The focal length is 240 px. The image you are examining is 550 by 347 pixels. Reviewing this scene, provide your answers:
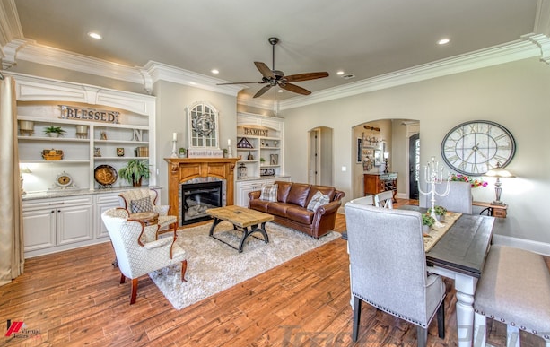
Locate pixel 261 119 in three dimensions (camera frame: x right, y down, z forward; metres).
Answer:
(-0.40, -1.58, 6.96)

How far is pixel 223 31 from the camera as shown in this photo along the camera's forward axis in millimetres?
3400

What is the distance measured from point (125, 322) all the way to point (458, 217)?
3.68 metres

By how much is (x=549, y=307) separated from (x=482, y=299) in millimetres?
316

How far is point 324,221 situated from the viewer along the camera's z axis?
4364 mm

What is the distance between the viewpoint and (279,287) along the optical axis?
2788mm

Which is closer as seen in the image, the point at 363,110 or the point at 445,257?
the point at 445,257

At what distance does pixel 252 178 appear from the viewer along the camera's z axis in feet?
21.1

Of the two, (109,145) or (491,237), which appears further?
(109,145)

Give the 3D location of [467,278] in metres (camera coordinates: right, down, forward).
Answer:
(1.34, 0.73, 1.66)

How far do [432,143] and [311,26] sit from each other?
3.24m

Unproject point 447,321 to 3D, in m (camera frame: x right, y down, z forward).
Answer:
(1.59, 1.37, 2.21)

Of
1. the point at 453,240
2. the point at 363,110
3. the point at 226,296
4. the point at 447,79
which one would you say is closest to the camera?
the point at 453,240

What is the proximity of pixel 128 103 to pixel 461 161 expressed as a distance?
6329 mm

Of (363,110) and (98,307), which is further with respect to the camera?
(363,110)

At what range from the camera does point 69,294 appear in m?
2.65

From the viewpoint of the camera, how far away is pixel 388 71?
483 cm

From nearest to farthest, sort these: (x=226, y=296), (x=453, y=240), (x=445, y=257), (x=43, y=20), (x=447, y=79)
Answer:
(x=445, y=257), (x=453, y=240), (x=226, y=296), (x=43, y=20), (x=447, y=79)

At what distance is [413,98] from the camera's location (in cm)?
484

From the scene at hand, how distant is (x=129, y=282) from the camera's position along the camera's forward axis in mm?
2900

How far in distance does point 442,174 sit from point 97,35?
6286mm

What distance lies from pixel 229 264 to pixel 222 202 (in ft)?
8.64

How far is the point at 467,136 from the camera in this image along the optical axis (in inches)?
165
